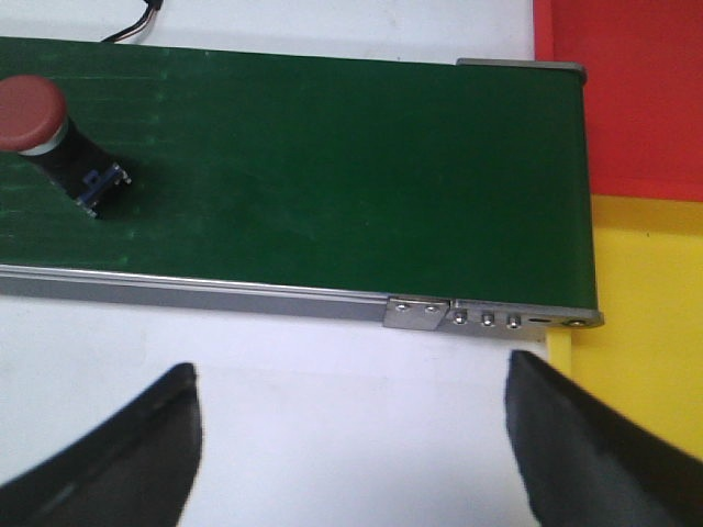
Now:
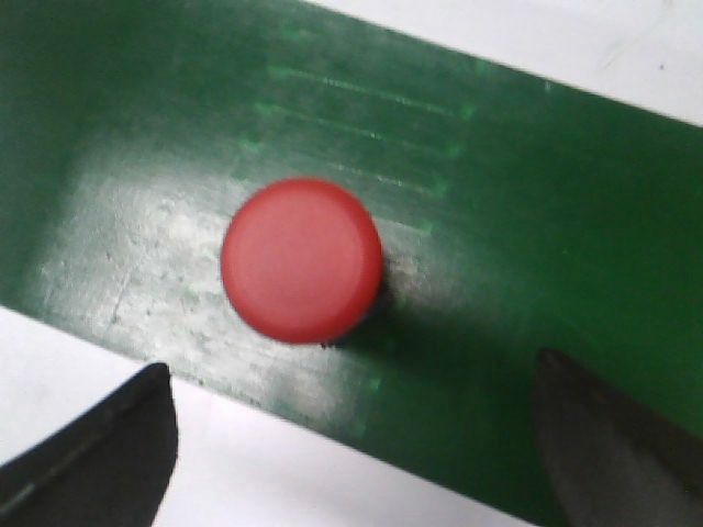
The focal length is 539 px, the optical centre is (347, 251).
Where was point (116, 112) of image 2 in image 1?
hidden
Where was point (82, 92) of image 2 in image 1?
hidden
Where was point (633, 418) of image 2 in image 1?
on the gripper
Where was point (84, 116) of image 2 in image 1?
hidden
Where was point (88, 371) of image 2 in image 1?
[45, 341]
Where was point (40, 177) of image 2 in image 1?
out of view
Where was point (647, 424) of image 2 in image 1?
on the gripper
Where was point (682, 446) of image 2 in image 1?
on the gripper
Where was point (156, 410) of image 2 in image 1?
on the gripper
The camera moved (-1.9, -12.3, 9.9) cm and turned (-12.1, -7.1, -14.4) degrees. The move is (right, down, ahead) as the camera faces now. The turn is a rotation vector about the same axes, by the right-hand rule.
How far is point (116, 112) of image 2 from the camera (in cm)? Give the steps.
Same point in image 1: hidden, so can't triangulate
Estimated depth ~ 21.1 cm
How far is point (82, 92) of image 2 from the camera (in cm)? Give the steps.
Same point in image 1: hidden, so can't triangulate
Estimated depth ~ 21.3 cm
